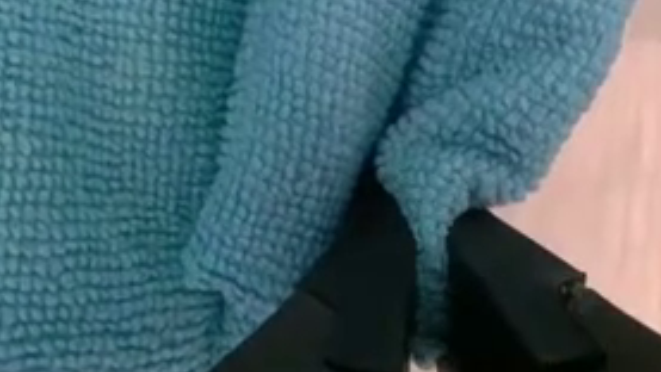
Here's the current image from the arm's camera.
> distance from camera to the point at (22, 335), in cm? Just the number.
9.7
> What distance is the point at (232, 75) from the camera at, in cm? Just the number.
10.5
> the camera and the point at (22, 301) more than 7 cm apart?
Yes
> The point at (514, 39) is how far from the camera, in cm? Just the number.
9.6
